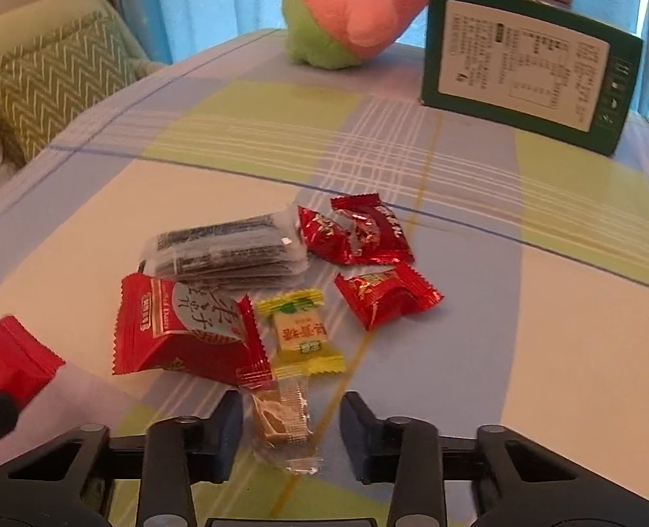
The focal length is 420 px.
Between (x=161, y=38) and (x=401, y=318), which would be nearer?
(x=401, y=318)

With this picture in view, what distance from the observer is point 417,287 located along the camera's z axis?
0.208 m

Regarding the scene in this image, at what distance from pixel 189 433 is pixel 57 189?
0.973ft

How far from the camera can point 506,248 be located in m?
0.245

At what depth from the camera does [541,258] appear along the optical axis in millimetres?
240

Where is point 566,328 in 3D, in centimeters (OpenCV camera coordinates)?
(12.9, 3.1, 20.2)

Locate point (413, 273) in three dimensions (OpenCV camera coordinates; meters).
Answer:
(0.045, 0.005, 0.215)

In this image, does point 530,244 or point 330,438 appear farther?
point 530,244

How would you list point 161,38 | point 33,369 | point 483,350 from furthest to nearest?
1. point 161,38
2. point 483,350
3. point 33,369

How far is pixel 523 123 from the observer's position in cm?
36.4

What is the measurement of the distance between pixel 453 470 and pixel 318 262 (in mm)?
158

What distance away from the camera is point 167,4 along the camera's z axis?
105.6 cm

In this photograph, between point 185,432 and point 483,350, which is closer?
point 185,432

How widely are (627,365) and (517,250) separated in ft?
0.318

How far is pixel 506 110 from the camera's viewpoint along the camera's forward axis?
0.363 metres

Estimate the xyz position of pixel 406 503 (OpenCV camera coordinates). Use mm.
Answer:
(14, 38, 61)

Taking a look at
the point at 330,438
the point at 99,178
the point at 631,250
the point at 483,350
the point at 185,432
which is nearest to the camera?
the point at 185,432

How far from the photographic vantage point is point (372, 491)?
0.146m

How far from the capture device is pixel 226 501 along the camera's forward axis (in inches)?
5.56

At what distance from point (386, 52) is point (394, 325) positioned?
1.470 ft

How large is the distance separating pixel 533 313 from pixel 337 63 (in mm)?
359

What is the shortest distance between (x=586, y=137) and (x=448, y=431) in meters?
0.330

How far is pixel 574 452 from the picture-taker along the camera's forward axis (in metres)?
0.153
